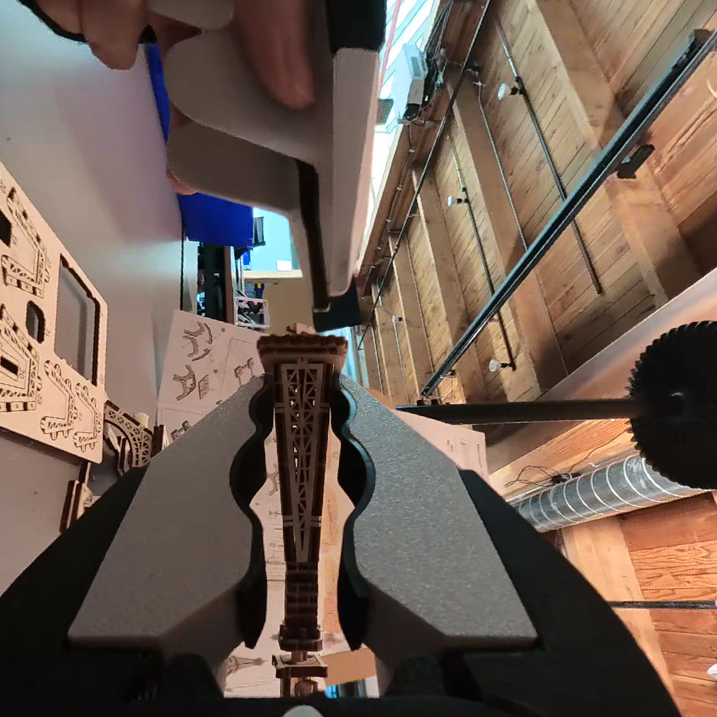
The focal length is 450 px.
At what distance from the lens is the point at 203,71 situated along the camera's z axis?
133mm

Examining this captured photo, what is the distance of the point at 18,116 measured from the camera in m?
0.179

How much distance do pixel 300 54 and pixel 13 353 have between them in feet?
0.426

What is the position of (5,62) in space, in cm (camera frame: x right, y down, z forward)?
(-13.6, -11.1, 17.4)

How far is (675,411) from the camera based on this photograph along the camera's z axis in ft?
3.940

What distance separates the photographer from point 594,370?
2.236m

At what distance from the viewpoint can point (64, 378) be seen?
0.182m

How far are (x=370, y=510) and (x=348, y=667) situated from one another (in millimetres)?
455

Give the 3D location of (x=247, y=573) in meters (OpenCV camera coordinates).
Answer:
(-0.018, 0.034, 0.066)

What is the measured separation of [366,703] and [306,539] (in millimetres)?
80

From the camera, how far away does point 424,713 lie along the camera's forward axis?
0.156 ft

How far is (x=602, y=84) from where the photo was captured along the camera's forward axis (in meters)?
3.805

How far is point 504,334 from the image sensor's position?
16.376 ft

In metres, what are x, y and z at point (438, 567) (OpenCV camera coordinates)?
(0.013, 0.034, 0.071)

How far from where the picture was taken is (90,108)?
0.272 meters
